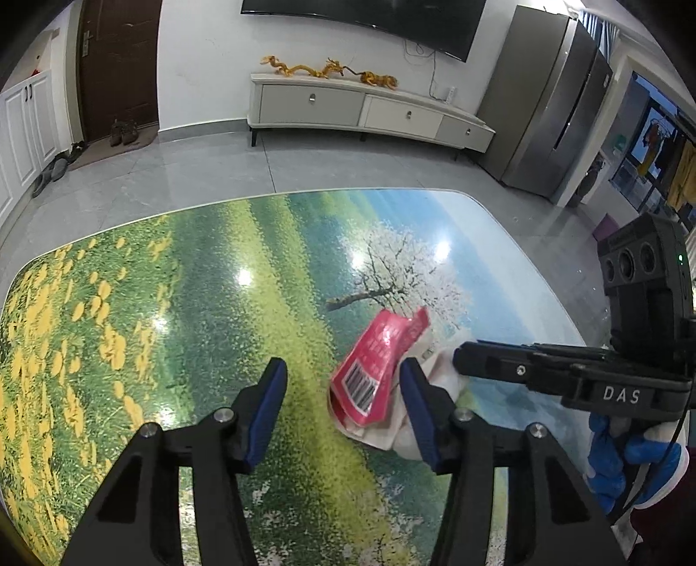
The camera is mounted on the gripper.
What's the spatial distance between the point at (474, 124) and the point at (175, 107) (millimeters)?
Around 2072 millimeters.
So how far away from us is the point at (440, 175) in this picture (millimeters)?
Around 1531 millimeters.
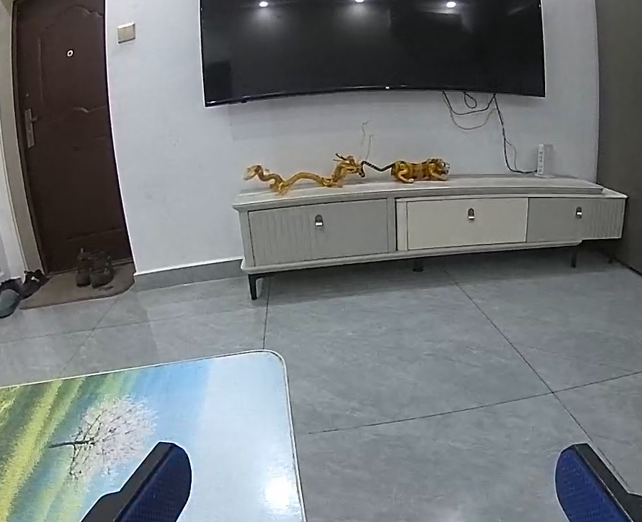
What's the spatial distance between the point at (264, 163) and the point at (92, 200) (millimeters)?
Around 1332 millimeters.
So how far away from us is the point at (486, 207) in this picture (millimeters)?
Around 1776 millimeters.
